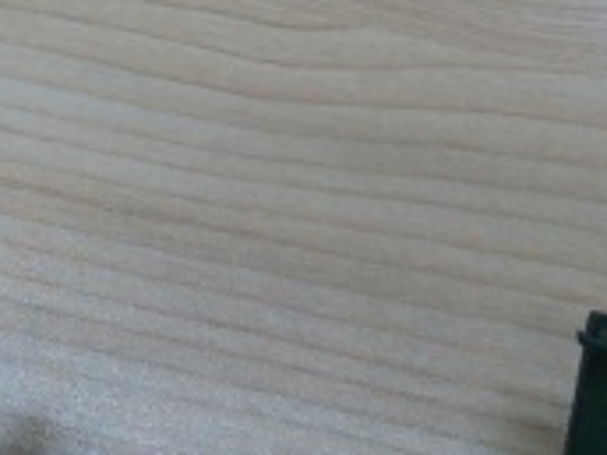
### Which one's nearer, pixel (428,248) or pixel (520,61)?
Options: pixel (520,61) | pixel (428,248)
pixel (428,248)

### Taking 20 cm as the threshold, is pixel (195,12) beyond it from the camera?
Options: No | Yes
No

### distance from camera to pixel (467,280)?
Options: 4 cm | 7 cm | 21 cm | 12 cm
12 cm

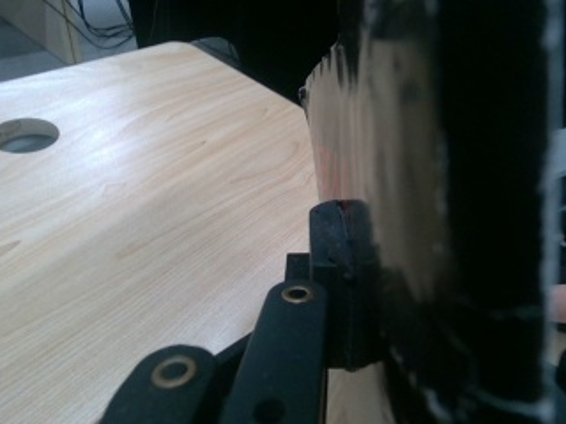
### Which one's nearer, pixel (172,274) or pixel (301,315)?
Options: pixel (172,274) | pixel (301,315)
pixel (301,315)

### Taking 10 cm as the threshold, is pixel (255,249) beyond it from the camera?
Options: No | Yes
Yes

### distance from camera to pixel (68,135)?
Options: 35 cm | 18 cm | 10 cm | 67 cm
35 cm

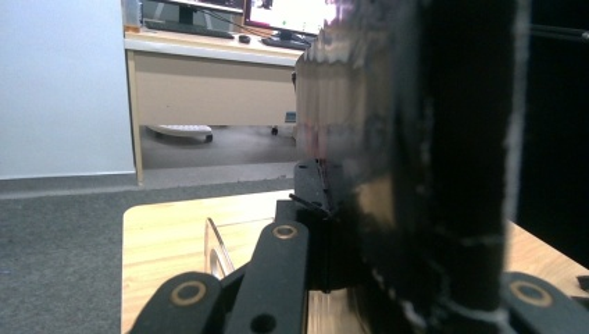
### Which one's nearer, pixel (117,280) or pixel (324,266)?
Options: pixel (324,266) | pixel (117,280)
pixel (324,266)

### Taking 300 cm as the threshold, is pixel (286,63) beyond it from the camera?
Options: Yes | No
No

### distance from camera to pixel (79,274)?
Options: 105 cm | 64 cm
105 cm

